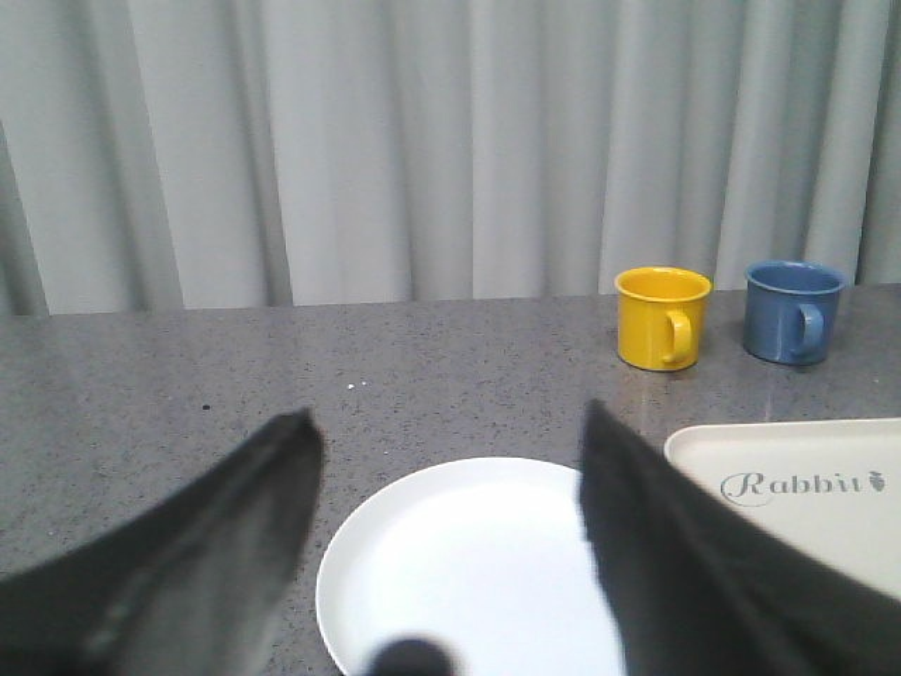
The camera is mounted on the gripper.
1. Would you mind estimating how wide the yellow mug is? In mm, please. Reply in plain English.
I'd put it at 68 mm.
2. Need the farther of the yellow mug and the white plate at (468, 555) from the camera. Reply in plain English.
The yellow mug is farther.
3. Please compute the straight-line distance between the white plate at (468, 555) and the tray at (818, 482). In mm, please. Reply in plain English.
approx 221 mm
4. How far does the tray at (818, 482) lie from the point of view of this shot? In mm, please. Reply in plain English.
Its depth is about 427 mm.
